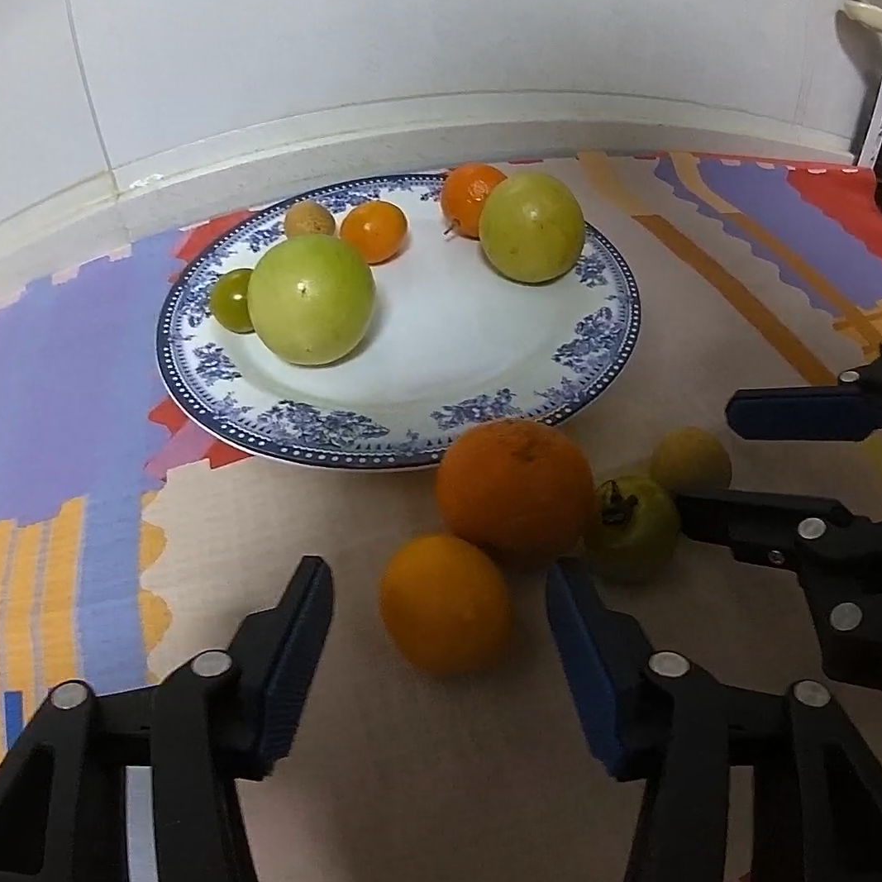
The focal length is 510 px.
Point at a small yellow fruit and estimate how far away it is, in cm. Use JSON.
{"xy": [690, 460], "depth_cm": 14.2}
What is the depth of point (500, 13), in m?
0.238
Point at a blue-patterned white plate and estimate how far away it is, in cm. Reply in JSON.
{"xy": [460, 345], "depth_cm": 20.3}
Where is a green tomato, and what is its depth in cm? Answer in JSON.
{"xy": [631, 539], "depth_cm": 12.9}
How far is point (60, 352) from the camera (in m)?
0.216
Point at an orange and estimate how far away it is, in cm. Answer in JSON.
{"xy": [446, 613], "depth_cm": 11.0}
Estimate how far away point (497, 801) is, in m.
0.103
